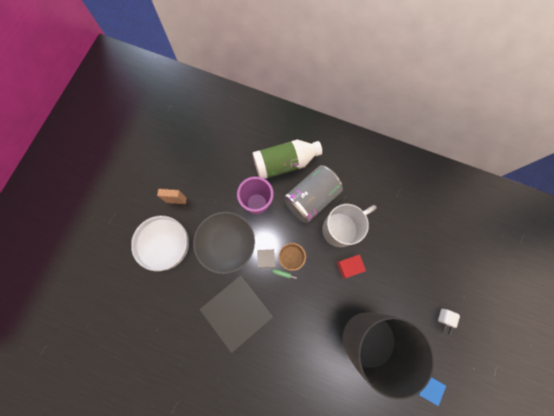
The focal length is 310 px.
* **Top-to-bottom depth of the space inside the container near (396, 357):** 0.139 m
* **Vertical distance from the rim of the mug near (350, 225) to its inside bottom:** 0.075 m
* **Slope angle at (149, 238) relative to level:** 0°
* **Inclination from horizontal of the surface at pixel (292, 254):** 0°
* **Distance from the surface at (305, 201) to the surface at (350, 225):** 0.134 m
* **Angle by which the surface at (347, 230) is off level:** 0°
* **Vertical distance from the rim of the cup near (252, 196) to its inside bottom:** 0.079 m
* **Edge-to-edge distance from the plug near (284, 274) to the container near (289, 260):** 0.006 m
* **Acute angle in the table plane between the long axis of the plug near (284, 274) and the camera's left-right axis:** 18°
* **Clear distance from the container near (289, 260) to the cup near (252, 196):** 0.083 m
